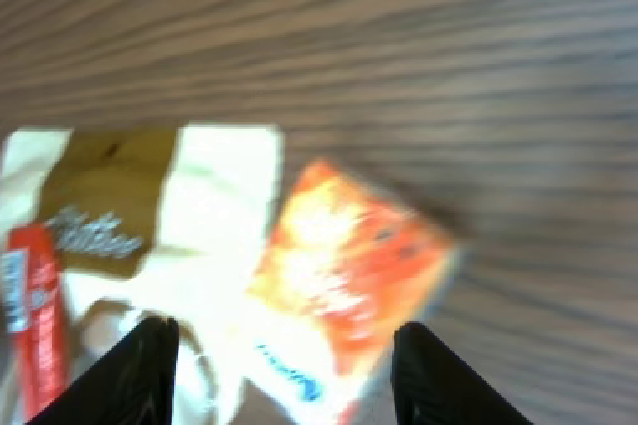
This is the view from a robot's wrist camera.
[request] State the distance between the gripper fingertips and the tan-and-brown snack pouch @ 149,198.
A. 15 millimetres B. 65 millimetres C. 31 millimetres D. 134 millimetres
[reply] D. 134 millimetres
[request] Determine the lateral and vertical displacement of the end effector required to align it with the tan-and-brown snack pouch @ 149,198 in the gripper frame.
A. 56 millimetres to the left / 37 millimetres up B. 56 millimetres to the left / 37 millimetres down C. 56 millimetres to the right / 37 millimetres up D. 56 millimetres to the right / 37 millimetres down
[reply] B. 56 millimetres to the left / 37 millimetres down
